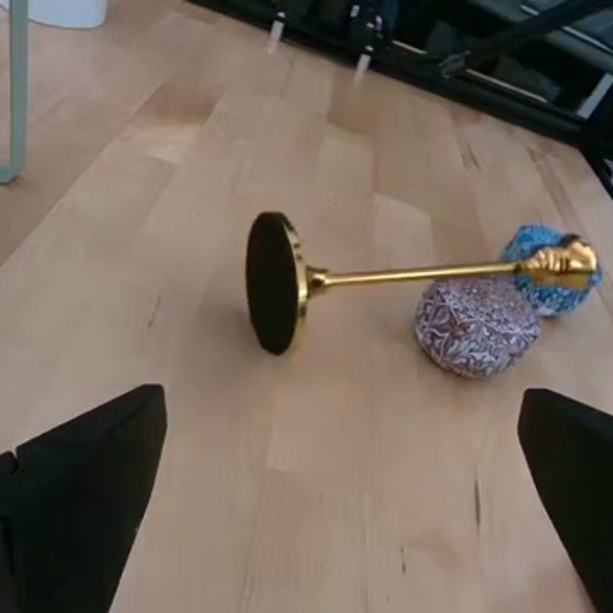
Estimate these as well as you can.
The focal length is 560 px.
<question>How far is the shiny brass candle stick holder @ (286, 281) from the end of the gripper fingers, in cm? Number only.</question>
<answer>13.2</answer>
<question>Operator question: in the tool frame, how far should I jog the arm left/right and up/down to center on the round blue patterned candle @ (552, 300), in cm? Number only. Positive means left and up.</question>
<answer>-16.7, -6.4</answer>
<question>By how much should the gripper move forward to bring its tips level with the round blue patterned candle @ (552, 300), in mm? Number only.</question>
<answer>258</answer>
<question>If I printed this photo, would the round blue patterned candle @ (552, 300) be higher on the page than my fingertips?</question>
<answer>yes</answer>
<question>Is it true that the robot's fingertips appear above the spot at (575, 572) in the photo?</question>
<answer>yes</answer>
